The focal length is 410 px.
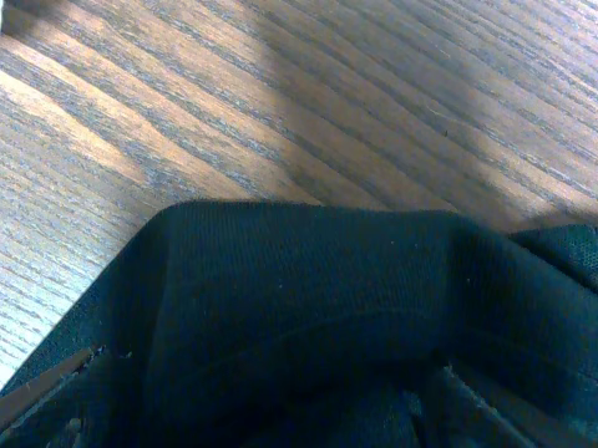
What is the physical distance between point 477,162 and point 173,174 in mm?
102

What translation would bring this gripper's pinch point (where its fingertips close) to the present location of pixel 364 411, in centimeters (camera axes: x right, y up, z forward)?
(2.6, -1.3, 0.8)

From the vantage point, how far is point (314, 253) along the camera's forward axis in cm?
10.8

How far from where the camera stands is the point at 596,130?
0.154m

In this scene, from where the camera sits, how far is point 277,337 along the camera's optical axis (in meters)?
0.102

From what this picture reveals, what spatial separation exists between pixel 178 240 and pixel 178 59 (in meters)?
0.060

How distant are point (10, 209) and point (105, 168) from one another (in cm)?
3.1

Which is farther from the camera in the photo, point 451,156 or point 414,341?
point 451,156

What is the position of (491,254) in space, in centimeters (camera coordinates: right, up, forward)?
(4.9, -0.8, 10.8)

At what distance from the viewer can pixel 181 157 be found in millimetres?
125

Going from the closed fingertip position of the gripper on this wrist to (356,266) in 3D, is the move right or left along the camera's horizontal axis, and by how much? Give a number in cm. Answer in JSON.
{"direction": "right", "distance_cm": 2.4}

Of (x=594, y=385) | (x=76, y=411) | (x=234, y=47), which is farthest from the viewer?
(x=234, y=47)

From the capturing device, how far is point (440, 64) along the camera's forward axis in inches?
5.69

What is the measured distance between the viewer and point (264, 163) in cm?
13.0

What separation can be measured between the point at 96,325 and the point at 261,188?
63 millimetres

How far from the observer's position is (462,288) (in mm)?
106

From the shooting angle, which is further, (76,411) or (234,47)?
(234,47)

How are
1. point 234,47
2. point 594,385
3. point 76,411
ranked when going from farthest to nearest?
point 234,47
point 594,385
point 76,411

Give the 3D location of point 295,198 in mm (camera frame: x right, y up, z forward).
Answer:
(-1, 8, 131)

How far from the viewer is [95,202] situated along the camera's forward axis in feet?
0.391

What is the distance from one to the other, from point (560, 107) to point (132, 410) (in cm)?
17.0

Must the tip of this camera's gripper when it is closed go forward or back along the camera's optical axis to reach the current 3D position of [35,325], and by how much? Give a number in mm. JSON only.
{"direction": "forward", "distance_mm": 18}

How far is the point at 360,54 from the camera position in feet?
0.457

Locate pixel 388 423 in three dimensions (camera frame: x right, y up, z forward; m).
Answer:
(0.022, -0.049, 0.101)

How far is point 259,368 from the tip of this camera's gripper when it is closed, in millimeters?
8

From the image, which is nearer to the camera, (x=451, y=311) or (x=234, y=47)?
(x=451, y=311)
